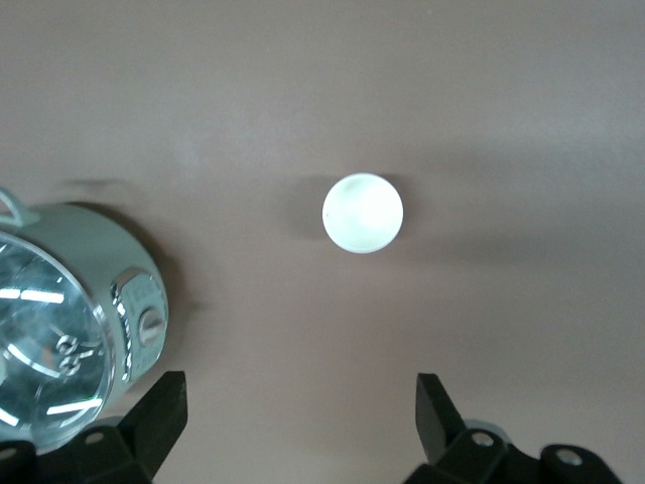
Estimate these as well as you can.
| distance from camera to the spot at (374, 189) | 38 cm. |
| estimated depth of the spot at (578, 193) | 44 cm. |
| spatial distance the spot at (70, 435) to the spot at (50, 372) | 9 cm. |
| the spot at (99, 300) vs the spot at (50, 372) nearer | The spot at (99, 300). |
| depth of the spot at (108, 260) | 40 cm. |
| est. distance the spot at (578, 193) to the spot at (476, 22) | 22 cm. |
